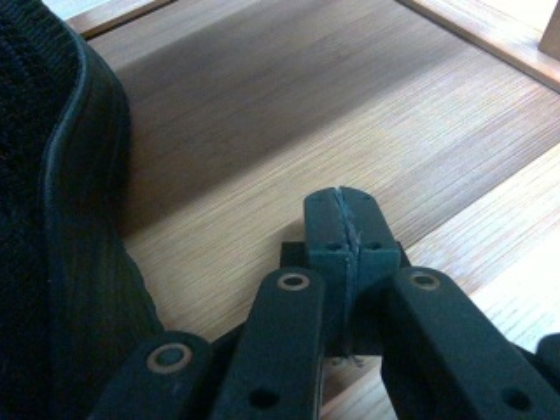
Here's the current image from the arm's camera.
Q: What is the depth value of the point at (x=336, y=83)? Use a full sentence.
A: Measured from the camera, the point at (x=336, y=83) is 154 millimeters away.
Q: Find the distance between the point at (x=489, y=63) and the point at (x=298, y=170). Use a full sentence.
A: The direct distance between the point at (x=489, y=63) and the point at (x=298, y=170) works out to 87 millimeters.
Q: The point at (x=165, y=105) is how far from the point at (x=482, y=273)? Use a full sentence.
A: In the real scene, the point at (x=482, y=273) and the point at (x=165, y=105) are separated by 137 millimeters, point to point.
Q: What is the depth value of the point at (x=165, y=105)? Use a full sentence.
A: From where the picture was taken, the point at (x=165, y=105) is about 165 millimeters away.
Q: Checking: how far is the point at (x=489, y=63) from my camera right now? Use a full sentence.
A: The distance from the camera to the point at (x=489, y=63) comes out to 143 millimeters.
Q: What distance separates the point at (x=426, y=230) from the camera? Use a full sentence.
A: Seen from the camera, the point at (x=426, y=230) lies at a depth of 112 millimeters.
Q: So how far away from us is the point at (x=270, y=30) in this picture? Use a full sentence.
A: The estimated depth of the point at (x=270, y=30) from the camera is 181 millimeters.
